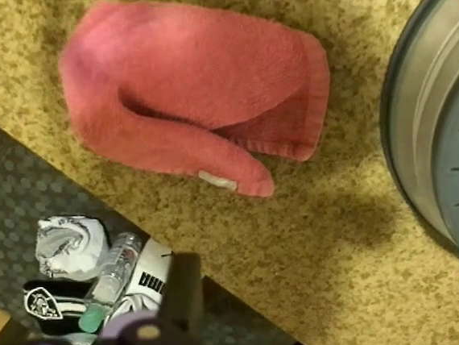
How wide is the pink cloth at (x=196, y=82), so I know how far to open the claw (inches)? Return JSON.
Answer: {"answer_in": 4.2}
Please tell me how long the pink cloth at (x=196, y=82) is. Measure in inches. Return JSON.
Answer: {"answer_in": 7.0}
